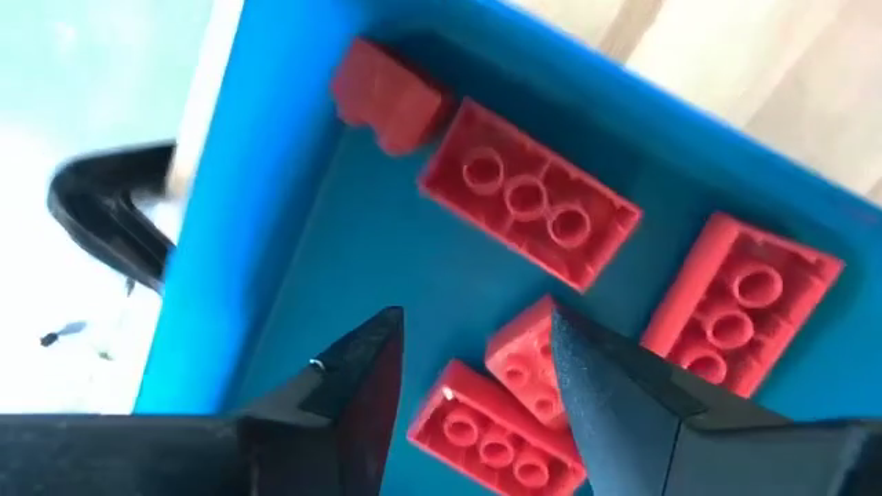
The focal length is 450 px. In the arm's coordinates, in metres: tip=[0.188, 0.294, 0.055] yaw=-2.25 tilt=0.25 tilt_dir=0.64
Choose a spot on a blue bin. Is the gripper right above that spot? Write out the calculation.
Blue bin: at (262, 236)
Spot straight below the gripper: (512, 254)
Error right in the image ≈ -0.089 m
Error up in the image ≈ 0.009 m
Image right, in the arm's axes = (cos(yaw), sin(yaw)) = (cos(-2.25), sin(-2.25)) = (-0.628, -0.778)
Image up, in the arm's axes = (-sin(yaw), cos(yaw)) = (0.778, -0.628)
Move = error right × image right + error up × image up = -0.089 × (-0.628, -0.778) + 0.009 × (0.778, -0.628) = (0.063, 0.064) m
Target = tip + move = (0.188, 0.294) + (0.063, 0.064) = (0.251, 0.358) m
Length of the move = √(0.063² + 0.064²) = 0.090 m
Lined up (within 0.02 m)? 0.090 ≥ 0.02, so no
